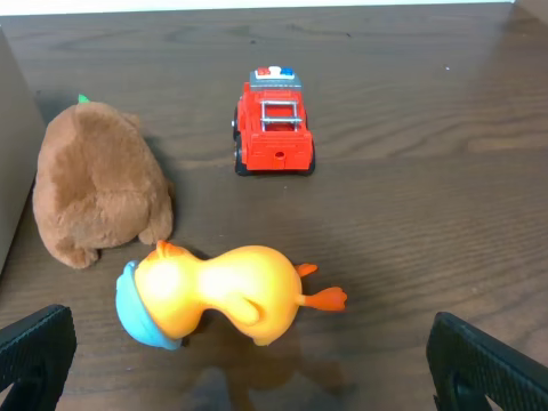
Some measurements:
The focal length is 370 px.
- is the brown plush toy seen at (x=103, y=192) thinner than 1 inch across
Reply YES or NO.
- NO
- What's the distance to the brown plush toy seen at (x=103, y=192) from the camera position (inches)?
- 8.6 inches
